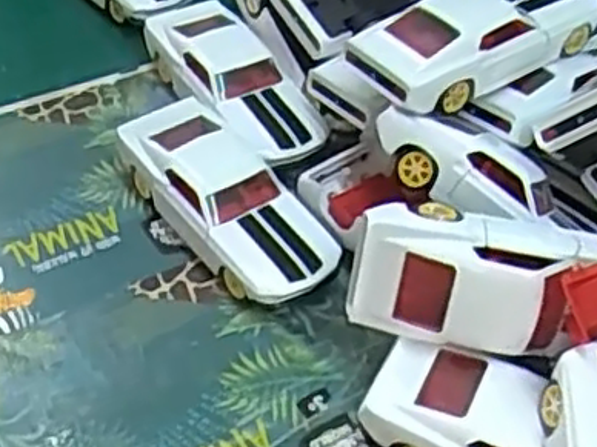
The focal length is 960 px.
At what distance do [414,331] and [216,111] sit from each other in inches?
6.64

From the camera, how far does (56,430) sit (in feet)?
1.274

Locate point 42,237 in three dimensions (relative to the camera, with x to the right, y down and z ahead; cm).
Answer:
(-12.4, 0.7, 45.7)

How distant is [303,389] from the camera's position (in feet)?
1.371

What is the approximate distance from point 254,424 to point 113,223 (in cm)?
13.2

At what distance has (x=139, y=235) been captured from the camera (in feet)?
1.540

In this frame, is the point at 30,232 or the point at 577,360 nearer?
the point at 577,360

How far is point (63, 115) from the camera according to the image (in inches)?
20.64

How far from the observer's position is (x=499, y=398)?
0.386 meters

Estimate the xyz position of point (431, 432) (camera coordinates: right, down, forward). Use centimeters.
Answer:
(5.1, 8.1, 37.8)

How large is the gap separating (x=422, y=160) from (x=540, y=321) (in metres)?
0.090

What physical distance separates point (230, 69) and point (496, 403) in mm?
232

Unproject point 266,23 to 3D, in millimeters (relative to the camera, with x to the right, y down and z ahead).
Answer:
(-19, -119, 566)

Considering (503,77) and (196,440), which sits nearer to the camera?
(196,440)

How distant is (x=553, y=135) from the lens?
1.436ft

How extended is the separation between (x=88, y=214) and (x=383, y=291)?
162 mm

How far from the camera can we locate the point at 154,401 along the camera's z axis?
0.404 metres

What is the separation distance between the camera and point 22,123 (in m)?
0.518

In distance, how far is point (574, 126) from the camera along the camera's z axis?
1.402 ft

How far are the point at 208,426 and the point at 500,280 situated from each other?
133 millimetres
